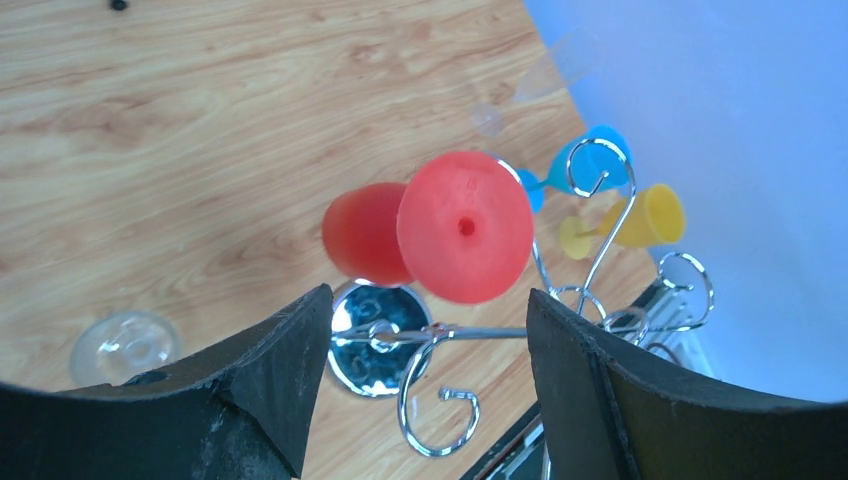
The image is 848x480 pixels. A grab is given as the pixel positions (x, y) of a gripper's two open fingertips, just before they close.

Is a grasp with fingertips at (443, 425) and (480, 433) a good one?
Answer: Yes

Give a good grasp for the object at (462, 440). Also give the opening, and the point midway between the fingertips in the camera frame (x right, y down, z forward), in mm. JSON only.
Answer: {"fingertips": [[445, 460], [459, 385]], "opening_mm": 86, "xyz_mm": [25, 215, 522]}

